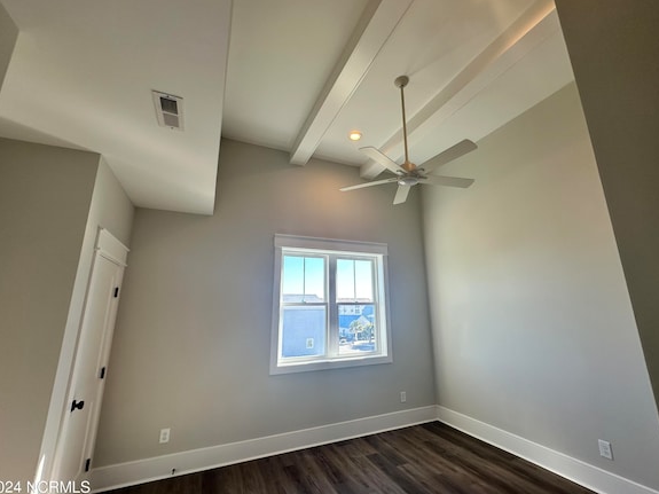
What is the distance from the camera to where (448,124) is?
3.34 metres

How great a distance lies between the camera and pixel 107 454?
9.10 ft

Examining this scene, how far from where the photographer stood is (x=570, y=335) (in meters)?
2.65

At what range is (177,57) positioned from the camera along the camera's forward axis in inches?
52.3

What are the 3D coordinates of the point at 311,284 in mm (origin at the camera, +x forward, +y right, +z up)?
(3883, -225, -474)

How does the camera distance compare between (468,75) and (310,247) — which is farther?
(310,247)

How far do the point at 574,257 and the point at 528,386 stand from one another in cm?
136

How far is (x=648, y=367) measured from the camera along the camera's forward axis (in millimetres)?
619

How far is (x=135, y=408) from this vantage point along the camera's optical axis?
2897mm

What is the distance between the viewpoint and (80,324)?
2.11m

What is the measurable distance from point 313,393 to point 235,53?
3.44 metres

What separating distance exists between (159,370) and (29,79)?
253 cm

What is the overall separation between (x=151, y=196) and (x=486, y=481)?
13.0 ft

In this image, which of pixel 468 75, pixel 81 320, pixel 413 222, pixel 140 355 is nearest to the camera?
pixel 81 320

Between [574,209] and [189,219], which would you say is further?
[189,219]

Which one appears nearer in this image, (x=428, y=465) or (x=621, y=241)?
(x=621, y=241)

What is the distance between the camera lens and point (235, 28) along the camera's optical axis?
7.09 ft

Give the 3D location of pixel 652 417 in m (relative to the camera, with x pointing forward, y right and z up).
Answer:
(2.13, 2.33, -1.23)

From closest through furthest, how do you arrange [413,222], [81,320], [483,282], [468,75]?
[81,320] < [468,75] < [483,282] < [413,222]

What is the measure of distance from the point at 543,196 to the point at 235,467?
4.02 meters

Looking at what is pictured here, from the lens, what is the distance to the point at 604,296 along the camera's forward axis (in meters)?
2.43

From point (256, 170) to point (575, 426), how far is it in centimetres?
410

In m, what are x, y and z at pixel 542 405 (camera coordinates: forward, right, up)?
(2.85, 2.03, -1.50)
